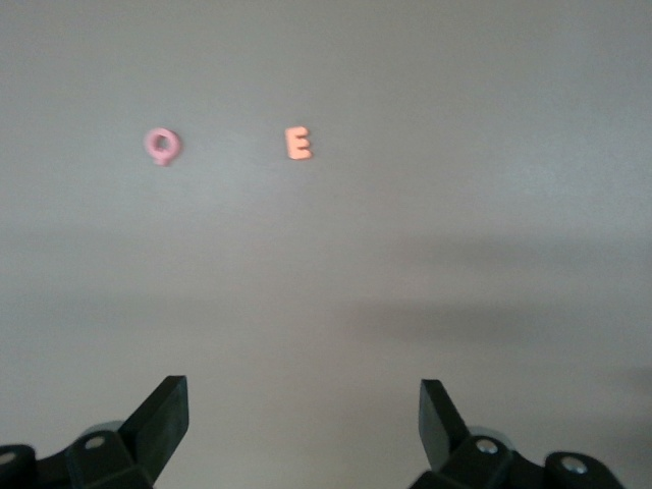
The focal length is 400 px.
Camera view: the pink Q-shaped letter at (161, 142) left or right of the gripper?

Left.

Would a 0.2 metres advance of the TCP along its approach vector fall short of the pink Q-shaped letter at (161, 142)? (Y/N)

Y.

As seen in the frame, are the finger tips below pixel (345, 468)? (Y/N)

N.

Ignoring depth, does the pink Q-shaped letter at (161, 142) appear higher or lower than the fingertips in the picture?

Higher.

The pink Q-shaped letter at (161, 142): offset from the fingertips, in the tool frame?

0.166 metres left, then 0.152 metres up, then 0.261 metres forward.

